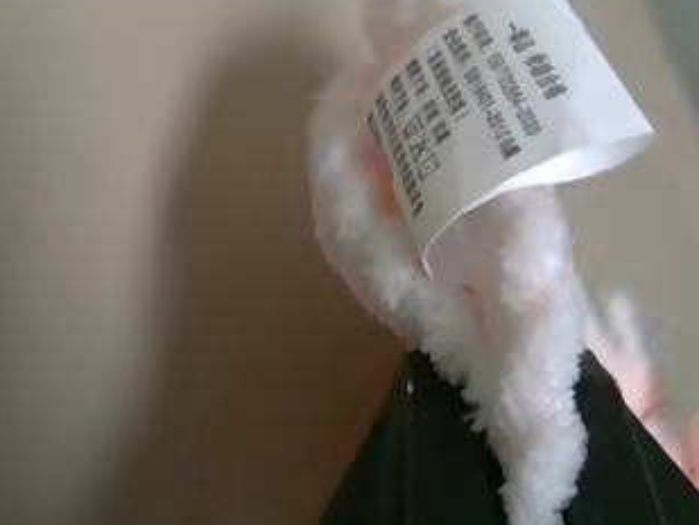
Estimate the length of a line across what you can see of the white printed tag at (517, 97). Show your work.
Actual size ≈ 2.6 cm
Edge pixels: (390, 168), (600, 52)
Size in pixels = sqrt((600 - 390)^2 + (168 - 52)^2) = 240 px
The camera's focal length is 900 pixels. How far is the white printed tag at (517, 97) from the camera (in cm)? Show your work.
Depth = focal length * actual size / size in pixels = 900 * 2.6 / 240 = 9.8 cm
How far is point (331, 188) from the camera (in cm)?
9.6
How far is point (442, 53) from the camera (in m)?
0.097
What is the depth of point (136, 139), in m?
0.109
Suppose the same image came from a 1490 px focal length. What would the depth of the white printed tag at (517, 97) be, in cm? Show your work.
Depth = focal length * actual size / size in pixels = 1490 * 2.6 / 240 = 16.1 cm
